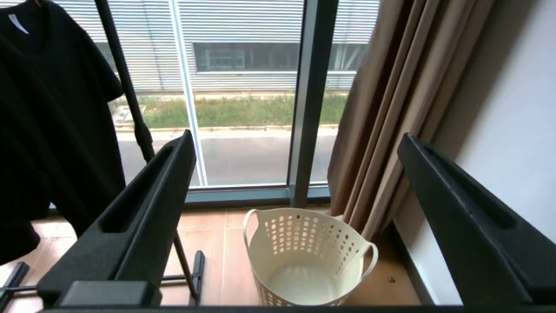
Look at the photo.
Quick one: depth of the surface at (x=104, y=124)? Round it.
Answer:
0.59 meters
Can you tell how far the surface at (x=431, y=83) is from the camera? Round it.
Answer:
0.69 meters
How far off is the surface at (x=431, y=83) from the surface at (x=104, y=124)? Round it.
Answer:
0.77 meters
